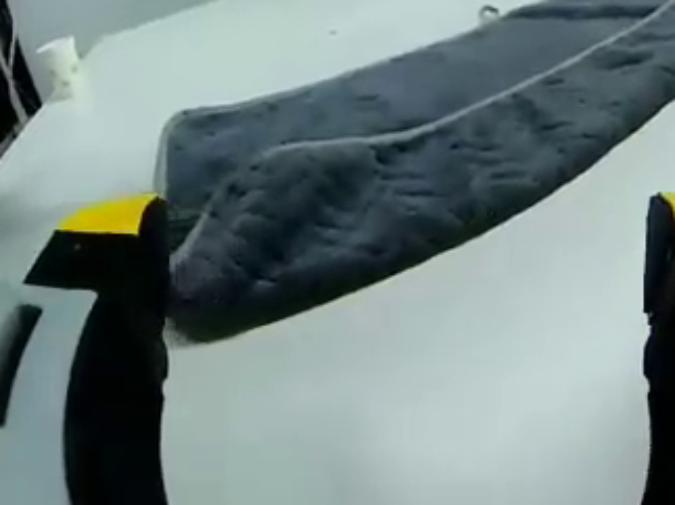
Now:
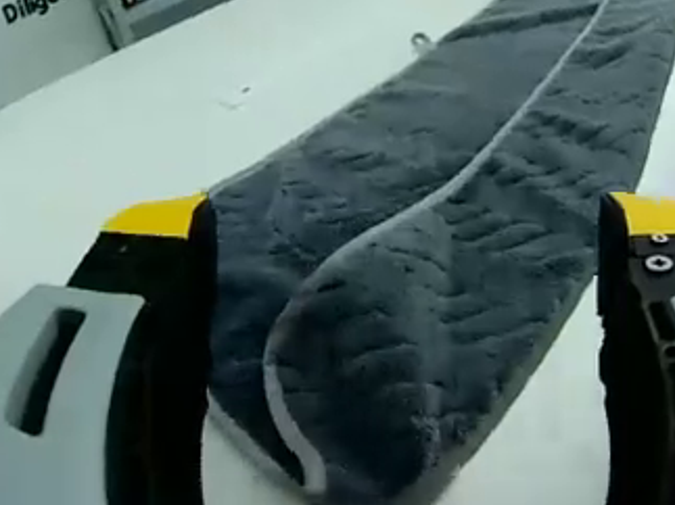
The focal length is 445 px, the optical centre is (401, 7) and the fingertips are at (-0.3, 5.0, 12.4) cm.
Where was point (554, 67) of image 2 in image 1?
[570, 59]
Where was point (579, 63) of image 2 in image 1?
[595, 61]
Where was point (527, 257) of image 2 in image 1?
[407, 207]
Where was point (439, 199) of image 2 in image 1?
[385, 141]
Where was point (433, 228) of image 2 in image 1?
[361, 158]
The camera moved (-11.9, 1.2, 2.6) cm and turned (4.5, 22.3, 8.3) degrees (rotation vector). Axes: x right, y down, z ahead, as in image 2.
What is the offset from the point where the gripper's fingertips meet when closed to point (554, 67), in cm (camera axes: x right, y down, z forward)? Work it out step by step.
Same point in image 1: (570, 59)
Lens distortion: small
With the camera's turn undone = (570, 59) rotated by (-4.5, -22.3, -8.3) degrees = (398, 79)
Parallax in x = 398 − 554 = -156 px
Pixels from centre = 398 − 401 = -3 px
Depth = (focal length × move right − pixels from centre × move ahead) ÷ parallax = (445 × (-11.9) − (-3) × 2.6) ÷ (-156) = (-5295.5 − (-7.8)) ÷ (-156) = -5287.7 ÷ (-156) = 33.9 cm
Right of the camera ≈ 12.3 cm
Down from the camera ≈ 4.9 cm
Offset = (right, down, depth) − fingertips = (12.3, 4.9, 33.9) − (-0.3, 5.0, 12.4) = (12.6, -0.1, 21.5) cm
Between the fingers? no
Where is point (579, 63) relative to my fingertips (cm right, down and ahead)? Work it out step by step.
Same point in image 1: (595, 61)
Lens distortion: large, but it has little effect on this depth
With the camera's turn undone = (595, 61) rotated by (-4.5, -22.3, -8.3) degrees = (420, 76)
Parallax in x = 420 − 579 = -159 px
Pixels from centre = 420 − 401 = 19 px
Depth = (focal length × move right − pixels from centre × move ahead) ÷ parallax = (445 × (-11.9) − 19 × 2.6) ÷ (-159) = (-5295.5 − 49.4) ÷ (-159) = -5344.9 ÷ (-159) = 33.6 cm
Right of the camera ≈ 14.4 cm
Down from the camera ≈ 4.6 cm
Offset = (right, down, depth) − fingertips = (14.4, 4.6, 33.6) − (-0.3, 5.0, 12.4) = (14.7, -0.4, 21.2) cm
Between the fingers? no
